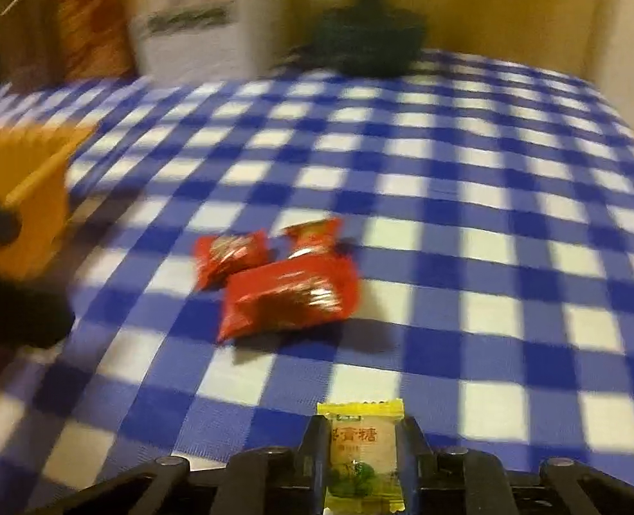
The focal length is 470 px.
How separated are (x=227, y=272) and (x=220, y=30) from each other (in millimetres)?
330

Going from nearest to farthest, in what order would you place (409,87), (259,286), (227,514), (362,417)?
1. (227,514)
2. (362,417)
3. (259,286)
4. (409,87)

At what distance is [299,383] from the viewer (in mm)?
198

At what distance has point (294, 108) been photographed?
0.43 metres

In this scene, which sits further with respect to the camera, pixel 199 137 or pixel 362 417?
pixel 199 137

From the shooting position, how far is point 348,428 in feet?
0.45

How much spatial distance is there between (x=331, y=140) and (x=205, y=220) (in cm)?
13.2

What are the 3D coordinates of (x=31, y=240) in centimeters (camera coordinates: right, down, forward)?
(-18.0, -1.5, 26.5)

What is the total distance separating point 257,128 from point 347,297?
244 millimetres

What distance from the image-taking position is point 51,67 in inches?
21.71

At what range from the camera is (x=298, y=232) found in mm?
257

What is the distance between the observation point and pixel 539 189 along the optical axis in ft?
1.03

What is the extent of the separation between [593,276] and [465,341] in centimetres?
9.9

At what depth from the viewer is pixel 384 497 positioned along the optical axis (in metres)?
0.13

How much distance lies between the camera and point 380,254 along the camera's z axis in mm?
262

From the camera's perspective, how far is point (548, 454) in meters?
0.16

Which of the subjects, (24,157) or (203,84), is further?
(203,84)

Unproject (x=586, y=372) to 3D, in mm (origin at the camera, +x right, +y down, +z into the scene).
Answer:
(124, 51, 192)

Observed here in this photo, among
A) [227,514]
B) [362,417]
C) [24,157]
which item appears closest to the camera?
[227,514]

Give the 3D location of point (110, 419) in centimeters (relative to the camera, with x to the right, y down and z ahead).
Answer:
(-9.0, 6.7, 18.5)

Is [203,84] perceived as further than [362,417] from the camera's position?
Yes

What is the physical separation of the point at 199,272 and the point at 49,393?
0.10m

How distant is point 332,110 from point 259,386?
294mm
